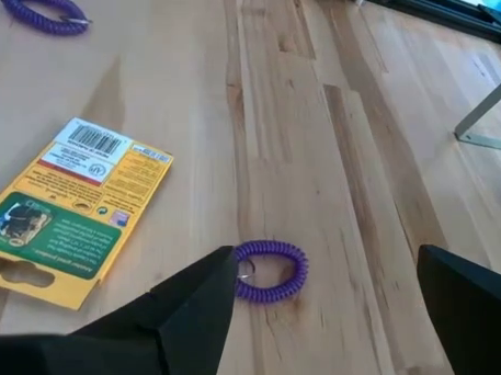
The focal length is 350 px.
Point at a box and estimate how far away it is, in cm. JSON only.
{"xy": [38, 246], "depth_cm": 18.6}
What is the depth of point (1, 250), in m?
0.179
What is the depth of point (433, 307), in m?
0.095
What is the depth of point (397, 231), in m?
0.300
